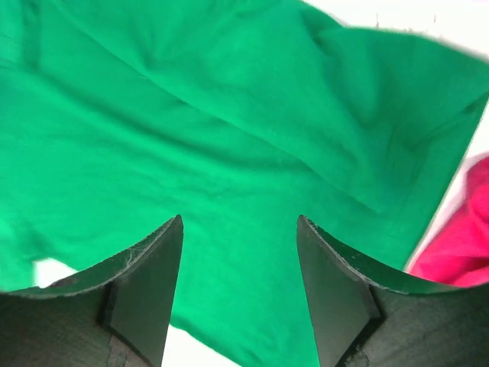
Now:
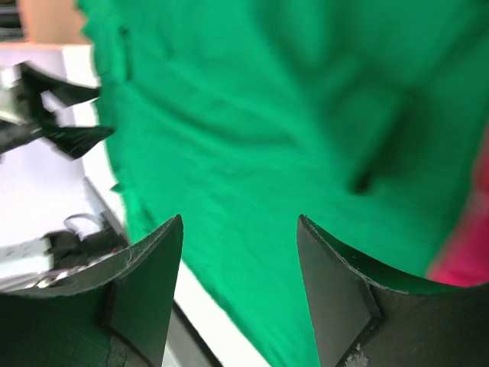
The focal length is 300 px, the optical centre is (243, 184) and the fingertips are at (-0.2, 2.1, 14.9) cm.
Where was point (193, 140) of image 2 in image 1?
[157, 155]
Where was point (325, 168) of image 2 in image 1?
[340, 191]
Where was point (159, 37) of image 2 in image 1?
[128, 38]
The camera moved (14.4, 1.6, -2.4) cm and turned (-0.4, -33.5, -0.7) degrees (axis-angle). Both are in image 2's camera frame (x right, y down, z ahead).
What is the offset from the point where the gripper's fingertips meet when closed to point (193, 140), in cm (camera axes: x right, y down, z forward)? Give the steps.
In image 1: (157, 155)
Lens distortion: small
Corrected for the turn = (157, 155) rotated by (0.4, 33.5, 0.7) degrees = (338, 153)
Disparity in x = 338 - 193 = 145 px
Pixels from centre = 338 - 243 = 95 px
Depth = (focal length × move right - pixels from centre × move ahead) / disparity = (300 × 14.4 - 95 × (-2.4)) / 145 = (4320 - (-228)) / 145 = 4548 / 145 = 31.4 cm
Right of the camera = (x - centre x) × depth / focal length = (193 - 243) × 31.4 / 300 = -5.2 cm
Down from the camera = (y - centre y) × depth / focal length = (140 - 184) × 31.4 / 300 = -4.6 cm
From the fingertips = (right, down, depth) - fingertips = (-5.2, -4.6, 31.4) - (-0.2, 2.1, 14.9) = (-5.0, -6.7, 16.5) cm
Between the fingers? no
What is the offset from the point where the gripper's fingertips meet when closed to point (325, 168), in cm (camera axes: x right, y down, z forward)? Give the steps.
In image 1: (340, 191)
Lens distortion: small
Corrected for the turn = (340, 191) rotated by (0.4, 33.5, 0.7) degrees = (619, 195)
Disparity in x = 619 - 325 = 294 px
Pixels from centre = 619 - 243 = 376 px
Depth = (focal length × move right - pixels from centre × move ahead) / disparity = (300 × 14.4 - 376 × (-2.4)) / 294 = (4320 - (-902.4)) / 294 = 5222.4 / 294 = 17.8 cm
Right of the camera = (x - centre x) × depth / focal length = (325 - 243) × 17.8 / 300 = 4.9 cm
Down from the camera = (y - centre y) × depth / focal length = (168 - 184) × 17.8 / 300 = -0.9 cm
From the fingertips = (right, down, depth) - fingertips = (4.9, -0.9, 17.8) - (-0.2, 2.1, 14.9) = (5.1, -3.0, 2.9) cm
Between the fingers? no
